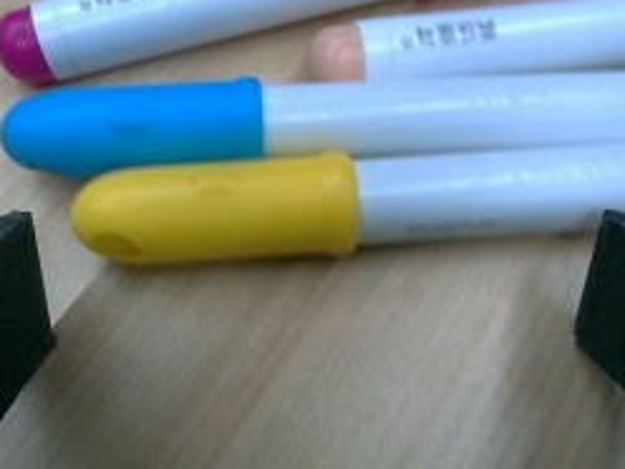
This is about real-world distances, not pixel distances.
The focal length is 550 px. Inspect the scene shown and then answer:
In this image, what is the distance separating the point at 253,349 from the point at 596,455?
0.058 meters

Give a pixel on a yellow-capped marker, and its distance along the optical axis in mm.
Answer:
(243, 208), 89 mm

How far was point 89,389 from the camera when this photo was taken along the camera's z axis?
89 millimetres

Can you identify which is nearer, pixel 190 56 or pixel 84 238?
pixel 84 238

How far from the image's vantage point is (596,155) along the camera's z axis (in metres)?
0.100

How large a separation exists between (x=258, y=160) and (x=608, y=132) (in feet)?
0.213

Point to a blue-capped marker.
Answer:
(154, 124)

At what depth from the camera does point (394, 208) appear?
0.095m

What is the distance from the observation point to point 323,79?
0.106m

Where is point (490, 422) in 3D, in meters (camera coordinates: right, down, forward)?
(0.029, 0.031, 0.092)

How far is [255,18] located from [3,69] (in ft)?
0.184

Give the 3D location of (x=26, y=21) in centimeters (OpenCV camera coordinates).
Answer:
(-5.6, -4.2, 10.3)

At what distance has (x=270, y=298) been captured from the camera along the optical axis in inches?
3.85

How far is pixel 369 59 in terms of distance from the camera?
0.103 metres

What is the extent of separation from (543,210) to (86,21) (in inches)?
3.64

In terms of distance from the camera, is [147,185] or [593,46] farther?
[593,46]

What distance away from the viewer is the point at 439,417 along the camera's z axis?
0.300ft

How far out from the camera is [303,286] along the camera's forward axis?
0.326 ft
